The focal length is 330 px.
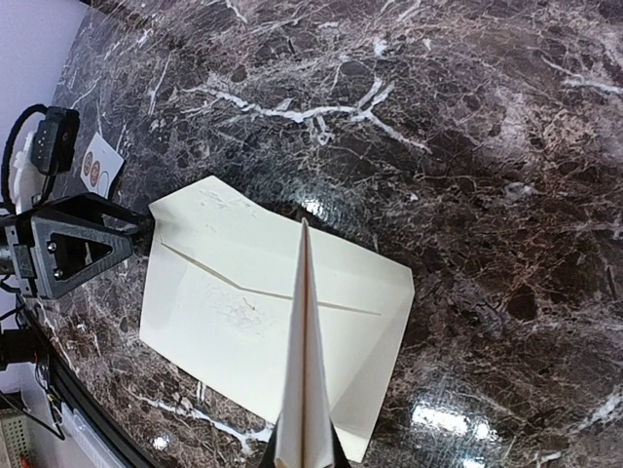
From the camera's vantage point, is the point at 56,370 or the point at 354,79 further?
the point at 56,370

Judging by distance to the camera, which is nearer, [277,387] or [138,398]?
[277,387]

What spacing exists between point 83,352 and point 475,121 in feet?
1.541

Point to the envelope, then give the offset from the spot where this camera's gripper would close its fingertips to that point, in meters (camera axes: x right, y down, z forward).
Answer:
(235,323), offset (-0.046, 0.008, 0.126)

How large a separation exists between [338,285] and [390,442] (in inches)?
3.81

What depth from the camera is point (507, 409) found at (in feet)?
0.429

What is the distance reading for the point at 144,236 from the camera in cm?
28.0

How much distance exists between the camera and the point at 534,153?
136 millimetres

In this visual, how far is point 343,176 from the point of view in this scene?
189 millimetres

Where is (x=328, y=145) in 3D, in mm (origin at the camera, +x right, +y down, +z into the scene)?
(16, -54, 196)

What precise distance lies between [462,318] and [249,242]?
0.139 meters

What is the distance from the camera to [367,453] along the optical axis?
0.165m

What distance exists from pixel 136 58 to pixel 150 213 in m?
0.217

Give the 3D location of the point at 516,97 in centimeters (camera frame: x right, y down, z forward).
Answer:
(11.3, -7.2, 14.1)

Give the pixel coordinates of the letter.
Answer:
(304, 370)

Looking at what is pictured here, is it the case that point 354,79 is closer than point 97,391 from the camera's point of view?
Yes

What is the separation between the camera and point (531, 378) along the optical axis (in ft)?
0.417

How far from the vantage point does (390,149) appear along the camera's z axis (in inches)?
6.93

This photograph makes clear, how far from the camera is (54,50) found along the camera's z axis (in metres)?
0.543
